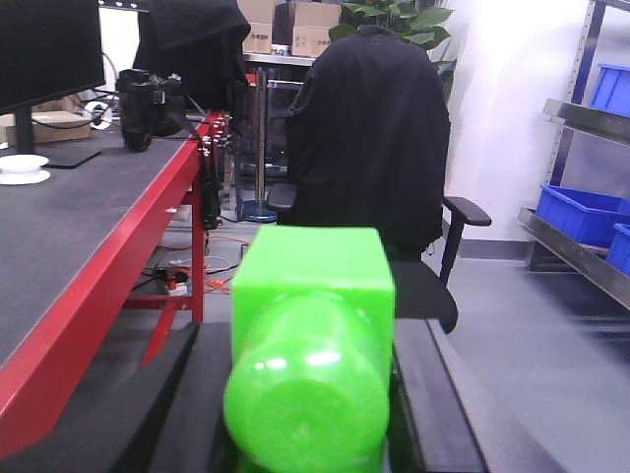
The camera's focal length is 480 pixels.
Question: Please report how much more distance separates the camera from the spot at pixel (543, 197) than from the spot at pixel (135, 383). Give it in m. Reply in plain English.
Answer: The range offset of the spot at pixel (543, 197) beyond the spot at pixel (135, 383) is 2.27 meters.

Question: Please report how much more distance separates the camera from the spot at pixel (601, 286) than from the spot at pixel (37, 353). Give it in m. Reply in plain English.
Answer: The range offset of the spot at pixel (601, 286) beyond the spot at pixel (37, 353) is 1.41 meters.

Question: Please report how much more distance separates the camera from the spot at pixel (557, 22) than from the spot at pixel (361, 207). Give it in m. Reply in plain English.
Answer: The range offset of the spot at pixel (557, 22) beyond the spot at pixel (361, 207) is 0.57 meters.

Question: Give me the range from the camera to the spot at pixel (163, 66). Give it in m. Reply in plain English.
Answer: In this image, the depth of the spot at pixel (163, 66) is roughly 1.96 meters.

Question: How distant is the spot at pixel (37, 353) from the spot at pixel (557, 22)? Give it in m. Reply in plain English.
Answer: As the crow flies, the spot at pixel (557, 22) to the spot at pixel (37, 353) is 2.54 meters.

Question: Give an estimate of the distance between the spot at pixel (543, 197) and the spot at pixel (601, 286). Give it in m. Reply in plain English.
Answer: The vector from the spot at pixel (543, 197) to the spot at pixel (601, 286) has a length of 0.55 meters.

